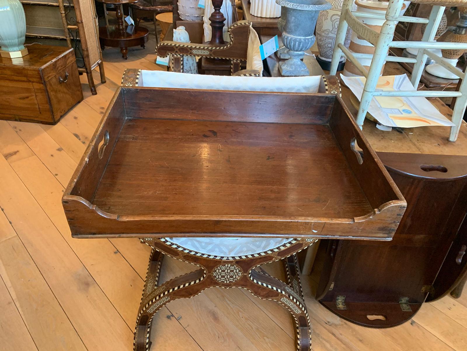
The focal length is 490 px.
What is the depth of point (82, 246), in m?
1.847
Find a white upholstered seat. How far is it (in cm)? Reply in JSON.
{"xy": [228, 245], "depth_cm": 132.3}
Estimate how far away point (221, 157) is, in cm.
123.2
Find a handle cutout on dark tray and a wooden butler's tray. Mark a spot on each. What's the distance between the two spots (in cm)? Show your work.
Handle cutout on dark tray: pixel (357, 150), depth ≈ 120.4 cm
Wooden butler's tray: pixel (231, 169), depth ≈ 119.7 cm
Gap across the image ≈ 31.3 cm
Depth gap = 120.4 - 119.7 = 0.7 cm
Total distance = sqrt(gap across the image^2 + depth gap^2) = sqrt(31.3^2 + 0.7^2) = 31.3 cm
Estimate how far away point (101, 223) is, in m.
1.017
